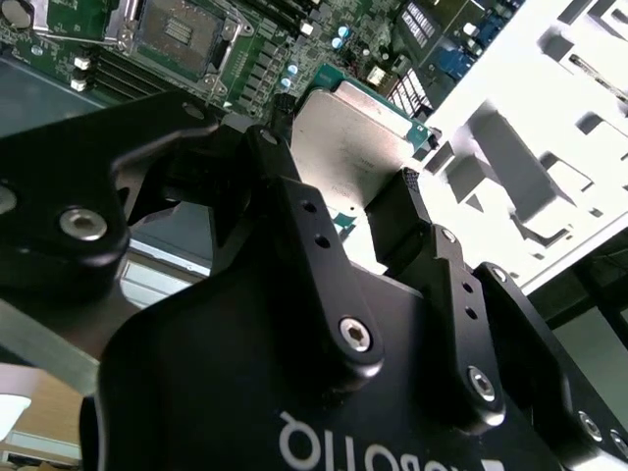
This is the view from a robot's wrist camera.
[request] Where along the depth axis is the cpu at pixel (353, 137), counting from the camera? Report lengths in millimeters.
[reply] About 142 mm.
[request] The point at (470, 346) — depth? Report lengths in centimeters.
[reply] About 8.3 cm.
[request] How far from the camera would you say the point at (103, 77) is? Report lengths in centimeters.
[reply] About 33.0 cm.
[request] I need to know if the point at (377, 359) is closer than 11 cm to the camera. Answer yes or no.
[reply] Yes.
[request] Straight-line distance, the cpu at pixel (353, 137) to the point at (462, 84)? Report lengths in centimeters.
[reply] About 7.6 cm.
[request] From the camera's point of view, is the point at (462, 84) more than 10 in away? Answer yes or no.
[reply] No.
